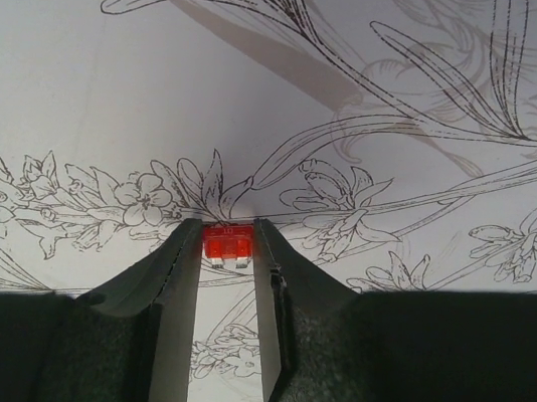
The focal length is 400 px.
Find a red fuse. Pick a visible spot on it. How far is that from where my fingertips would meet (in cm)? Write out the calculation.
Where the fingertips would meet: at (217, 228), depth ≈ 14.9 cm
Red fuse: at (227, 242), depth ≈ 14.9 cm
Ahead = object depth - fingertip depth = 14.9 - 14.9 = 0.0 cm
Right of the fingertips ≈ 0.4 cm
Down from the fingertips ≈ 0.6 cm
Distance = √(ahead² + right² + down²) = √(0.0² + 0.4² + 0.6²) = 0.7 cm
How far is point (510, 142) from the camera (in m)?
0.139
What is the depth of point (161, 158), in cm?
14.0
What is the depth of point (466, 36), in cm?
12.4
